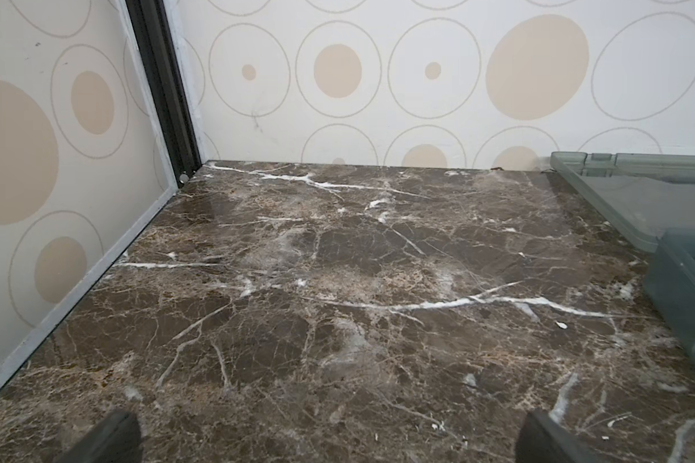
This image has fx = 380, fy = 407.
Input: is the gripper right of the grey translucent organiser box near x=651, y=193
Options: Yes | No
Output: No
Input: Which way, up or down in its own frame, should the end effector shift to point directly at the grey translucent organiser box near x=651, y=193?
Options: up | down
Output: down
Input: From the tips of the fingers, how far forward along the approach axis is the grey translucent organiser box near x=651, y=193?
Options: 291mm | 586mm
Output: 291mm
